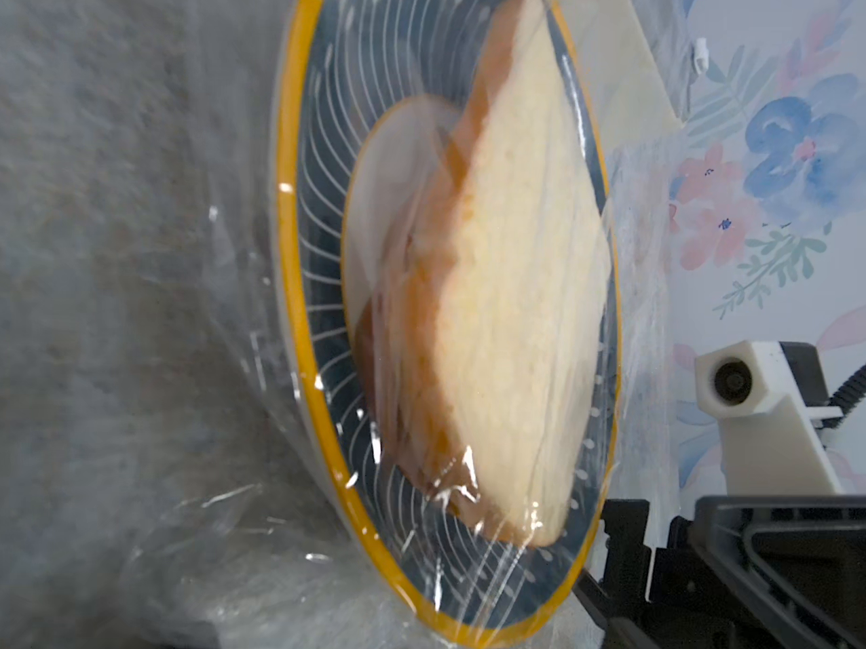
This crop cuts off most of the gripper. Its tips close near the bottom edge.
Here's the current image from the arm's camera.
<question>What planar move lines the claw up with the plastic wrap at x=434, y=280, no forward motion?</question>
<answer>0.5 cm to the right / 6.0 cm up</answer>
<question>How far away is the plate at x=389, y=26 from the hand's fingertips?</question>
<answer>13.5 cm</answer>
<question>Measured only along the gripper's pointing direction, how far away from the fingertips is the plastic wrap at x=434, y=280?</question>
<answer>3.9 cm</answer>
